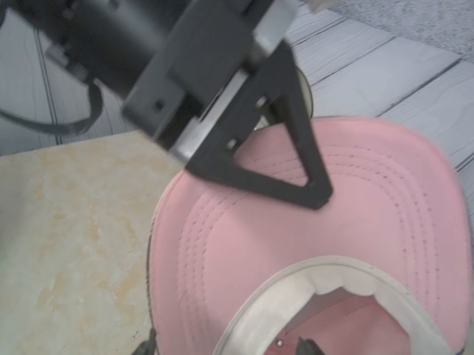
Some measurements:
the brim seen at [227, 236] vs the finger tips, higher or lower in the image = Higher
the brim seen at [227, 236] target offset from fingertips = Left by 0 cm; up by 1 cm; forward by 5 cm
